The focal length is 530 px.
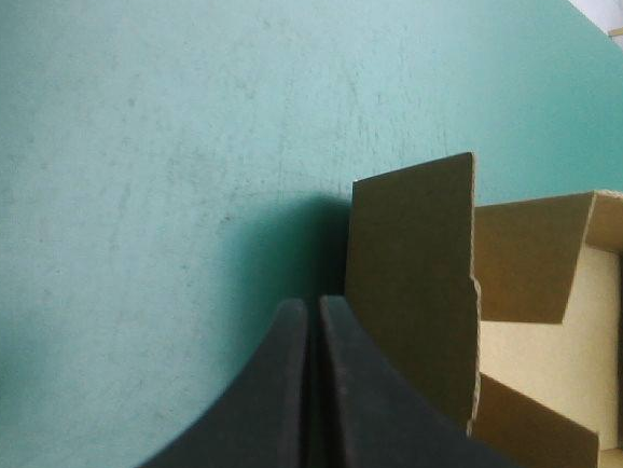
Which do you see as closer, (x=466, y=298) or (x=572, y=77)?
(x=466, y=298)

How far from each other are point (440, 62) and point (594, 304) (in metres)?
0.26

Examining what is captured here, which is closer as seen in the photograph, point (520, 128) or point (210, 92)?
point (210, 92)

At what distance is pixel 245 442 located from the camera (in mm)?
68

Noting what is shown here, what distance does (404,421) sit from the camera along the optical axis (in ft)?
0.24

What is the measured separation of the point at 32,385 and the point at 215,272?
0.321ft

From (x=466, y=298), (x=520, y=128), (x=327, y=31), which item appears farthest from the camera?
(x=520, y=128)

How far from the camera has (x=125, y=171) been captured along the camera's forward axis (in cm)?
26.8

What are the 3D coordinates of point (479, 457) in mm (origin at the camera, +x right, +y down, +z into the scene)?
(19, 26, 64)

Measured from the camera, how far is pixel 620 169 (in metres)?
0.63

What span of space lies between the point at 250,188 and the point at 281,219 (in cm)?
2.8

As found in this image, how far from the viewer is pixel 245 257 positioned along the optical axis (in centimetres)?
30.2

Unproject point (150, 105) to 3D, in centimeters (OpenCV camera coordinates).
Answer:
(-8.6, -6.9, 28.2)

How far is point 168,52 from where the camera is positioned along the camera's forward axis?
294mm

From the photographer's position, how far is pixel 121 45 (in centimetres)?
27.7

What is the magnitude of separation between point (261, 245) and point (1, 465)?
0.16 metres

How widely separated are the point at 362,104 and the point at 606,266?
303 millimetres

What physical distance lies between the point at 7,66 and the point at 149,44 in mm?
73

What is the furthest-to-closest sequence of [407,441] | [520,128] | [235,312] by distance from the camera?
[520,128], [235,312], [407,441]

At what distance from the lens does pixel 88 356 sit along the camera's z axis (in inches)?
9.62

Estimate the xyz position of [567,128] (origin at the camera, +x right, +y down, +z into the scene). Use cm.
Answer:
(27.4, -11.3, 57.2)

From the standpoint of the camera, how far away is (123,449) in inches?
9.74

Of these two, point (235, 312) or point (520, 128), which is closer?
point (235, 312)
